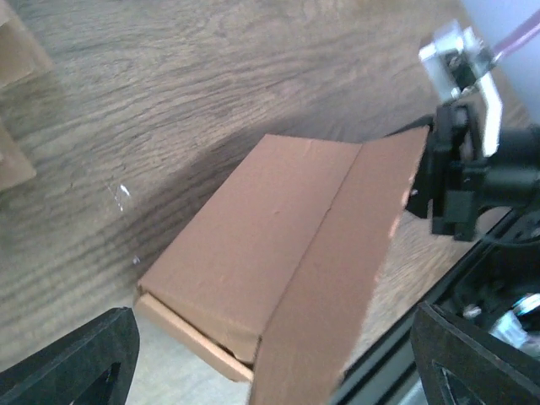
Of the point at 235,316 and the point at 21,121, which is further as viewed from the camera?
the point at 21,121

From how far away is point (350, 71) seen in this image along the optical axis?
42.6 centimetres

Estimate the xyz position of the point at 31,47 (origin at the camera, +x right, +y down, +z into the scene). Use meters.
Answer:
(-0.201, -0.131, 0.272)

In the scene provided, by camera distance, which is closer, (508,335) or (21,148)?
(21,148)

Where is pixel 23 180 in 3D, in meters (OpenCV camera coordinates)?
(-0.194, -0.019, 0.254)

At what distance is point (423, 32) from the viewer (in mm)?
498

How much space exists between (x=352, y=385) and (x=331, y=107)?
12.15 inches

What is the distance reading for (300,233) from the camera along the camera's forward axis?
0.21 m

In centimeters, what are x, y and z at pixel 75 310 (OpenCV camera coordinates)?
(-15.8, 8.4, 26.2)

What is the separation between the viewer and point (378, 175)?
8.50 inches

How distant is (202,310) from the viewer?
0.18 meters

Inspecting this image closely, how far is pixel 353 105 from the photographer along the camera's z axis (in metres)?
0.41

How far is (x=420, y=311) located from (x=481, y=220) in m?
0.44

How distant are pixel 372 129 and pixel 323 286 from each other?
303mm

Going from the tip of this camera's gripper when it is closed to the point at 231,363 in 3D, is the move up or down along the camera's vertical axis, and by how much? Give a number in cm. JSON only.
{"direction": "down", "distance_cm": 5.9}

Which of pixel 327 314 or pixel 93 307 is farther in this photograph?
pixel 93 307

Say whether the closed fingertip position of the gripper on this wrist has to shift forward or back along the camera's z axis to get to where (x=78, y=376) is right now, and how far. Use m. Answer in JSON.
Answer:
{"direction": "back", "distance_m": 0.030}

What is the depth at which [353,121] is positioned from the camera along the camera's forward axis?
409mm

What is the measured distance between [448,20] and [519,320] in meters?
0.46

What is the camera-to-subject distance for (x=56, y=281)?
261 millimetres

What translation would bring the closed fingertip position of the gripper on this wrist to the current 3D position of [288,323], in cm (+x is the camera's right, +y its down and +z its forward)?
(0.7, 2.2, 6.4)

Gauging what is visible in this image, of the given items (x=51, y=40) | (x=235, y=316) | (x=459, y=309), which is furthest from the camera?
(x=459, y=309)

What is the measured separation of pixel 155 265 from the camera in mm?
218

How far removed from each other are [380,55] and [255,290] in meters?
0.40

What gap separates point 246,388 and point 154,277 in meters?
0.15

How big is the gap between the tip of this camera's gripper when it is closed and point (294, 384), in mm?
57

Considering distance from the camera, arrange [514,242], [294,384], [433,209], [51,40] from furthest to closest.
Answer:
1. [514,242]
2. [51,40]
3. [433,209]
4. [294,384]
